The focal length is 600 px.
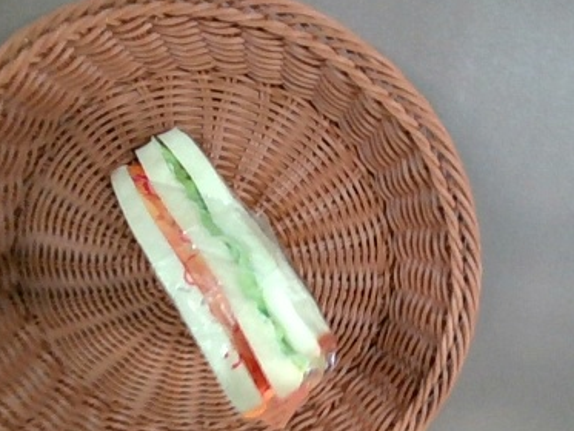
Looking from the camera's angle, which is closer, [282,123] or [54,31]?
[54,31]

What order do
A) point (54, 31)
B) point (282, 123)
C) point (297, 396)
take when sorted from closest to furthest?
point (297, 396) → point (54, 31) → point (282, 123)

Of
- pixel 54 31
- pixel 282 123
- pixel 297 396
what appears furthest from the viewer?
pixel 282 123

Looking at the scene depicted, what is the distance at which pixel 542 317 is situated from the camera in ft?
1.202

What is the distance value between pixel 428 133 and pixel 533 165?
9.4 cm

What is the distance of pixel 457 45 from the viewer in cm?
33.3

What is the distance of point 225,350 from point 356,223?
12.4cm

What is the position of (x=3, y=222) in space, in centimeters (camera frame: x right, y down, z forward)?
(-15.8, 0.4, 33.2)

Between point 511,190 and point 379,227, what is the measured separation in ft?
0.268

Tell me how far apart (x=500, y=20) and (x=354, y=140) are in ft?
0.335

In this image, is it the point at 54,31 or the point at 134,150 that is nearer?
the point at 54,31

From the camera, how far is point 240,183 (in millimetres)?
329

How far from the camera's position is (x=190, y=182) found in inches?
11.55

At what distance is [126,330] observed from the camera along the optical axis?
350 mm

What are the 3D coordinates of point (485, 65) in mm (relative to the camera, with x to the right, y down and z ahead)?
(109, -82, 335)

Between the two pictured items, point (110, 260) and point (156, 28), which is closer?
point (156, 28)

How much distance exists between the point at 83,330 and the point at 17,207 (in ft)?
0.263

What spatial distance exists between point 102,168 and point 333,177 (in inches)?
5.02

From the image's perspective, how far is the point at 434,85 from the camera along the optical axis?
0.337 m

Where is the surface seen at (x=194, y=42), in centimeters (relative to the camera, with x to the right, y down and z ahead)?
(-4.6, -8.5, 30.1)

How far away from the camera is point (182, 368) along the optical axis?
1.171ft

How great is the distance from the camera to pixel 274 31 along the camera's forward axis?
0.278 m

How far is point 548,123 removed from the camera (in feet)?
1.121
